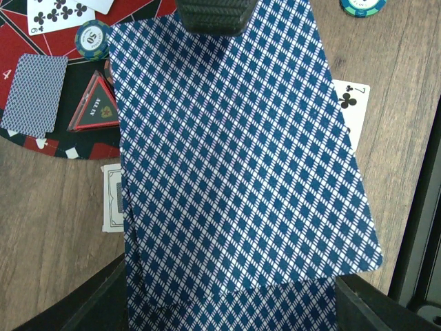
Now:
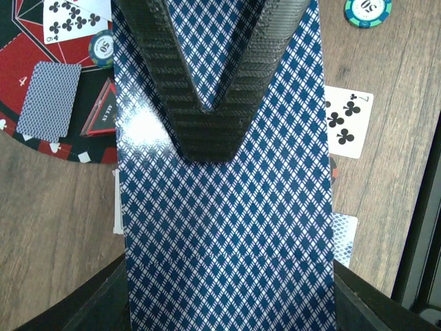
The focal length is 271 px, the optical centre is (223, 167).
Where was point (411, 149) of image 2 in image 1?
[408, 142]
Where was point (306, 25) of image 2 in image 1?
moved
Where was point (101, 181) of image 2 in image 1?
[90, 178]
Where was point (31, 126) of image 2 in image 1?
[16, 121]
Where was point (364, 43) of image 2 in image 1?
[360, 33]
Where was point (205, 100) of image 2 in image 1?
moved
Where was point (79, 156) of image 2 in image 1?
[67, 152]
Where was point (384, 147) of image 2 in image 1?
[381, 141]
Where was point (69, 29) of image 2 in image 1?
[54, 20]
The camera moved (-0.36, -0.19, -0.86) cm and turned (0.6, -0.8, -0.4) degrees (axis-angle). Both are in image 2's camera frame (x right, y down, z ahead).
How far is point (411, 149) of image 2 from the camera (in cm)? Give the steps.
Match in image 1: (408, 142)
Lens distortion: small
Corrected for the turn = (408, 142) rotated by (-0.6, 0.8, 0.4) degrees = (414, 146)
Disparity in x = 414 - 411 = 3 px, too small to triangulate
Depth ≈ 23.6 cm
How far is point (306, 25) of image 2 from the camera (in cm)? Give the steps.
Match in image 1: it moved, so can't triangulate
Depth ≈ 7.2 cm
